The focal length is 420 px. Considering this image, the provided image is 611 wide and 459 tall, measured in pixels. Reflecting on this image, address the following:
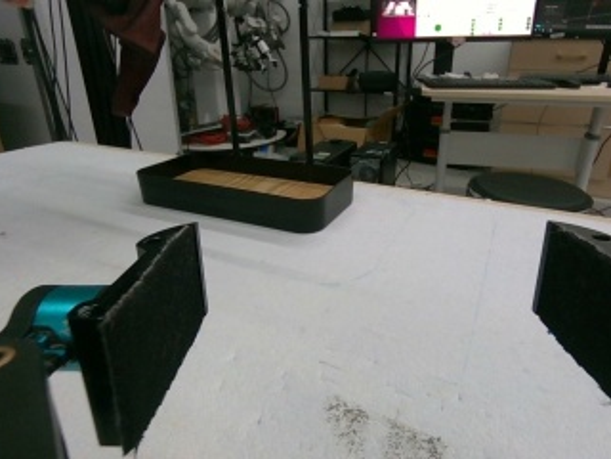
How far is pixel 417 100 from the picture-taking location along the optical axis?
274.6 cm

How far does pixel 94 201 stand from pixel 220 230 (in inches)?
6.18

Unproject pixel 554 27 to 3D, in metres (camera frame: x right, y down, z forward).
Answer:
(0.888, -0.719, 1.424)

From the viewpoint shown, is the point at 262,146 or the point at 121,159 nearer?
the point at 121,159

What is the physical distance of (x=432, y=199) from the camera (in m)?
0.403

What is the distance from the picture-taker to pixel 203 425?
6.77 inches

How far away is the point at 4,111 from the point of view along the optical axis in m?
1.973

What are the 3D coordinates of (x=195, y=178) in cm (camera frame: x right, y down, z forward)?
(-11.5, -5.3, 44.2)

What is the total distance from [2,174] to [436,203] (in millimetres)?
505

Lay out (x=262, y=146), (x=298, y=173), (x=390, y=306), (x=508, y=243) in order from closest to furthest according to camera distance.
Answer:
(x=390, y=306), (x=508, y=243), (x=298, y=173), (x=262, y=146)

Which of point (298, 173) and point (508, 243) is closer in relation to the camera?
point (508, 243)

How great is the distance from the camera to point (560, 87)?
1382 millimetres

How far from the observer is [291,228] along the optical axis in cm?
34.2

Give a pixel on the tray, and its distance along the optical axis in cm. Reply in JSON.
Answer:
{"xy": [249, 197], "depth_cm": 34.9}

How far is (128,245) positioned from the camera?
0.327 m

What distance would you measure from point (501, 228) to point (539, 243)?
1.36 inches

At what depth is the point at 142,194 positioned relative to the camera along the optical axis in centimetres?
40.6
